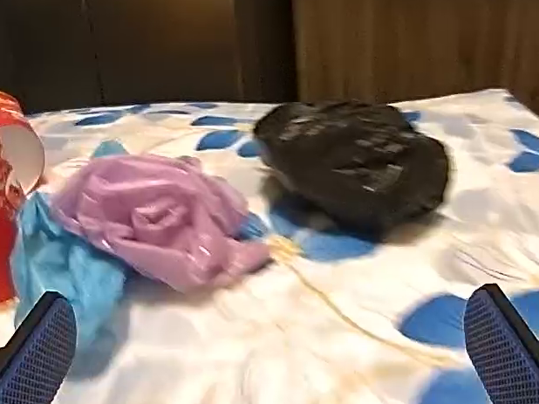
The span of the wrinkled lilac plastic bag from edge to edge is 0.054 meters.
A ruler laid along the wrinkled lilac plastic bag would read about 0.090 meters.
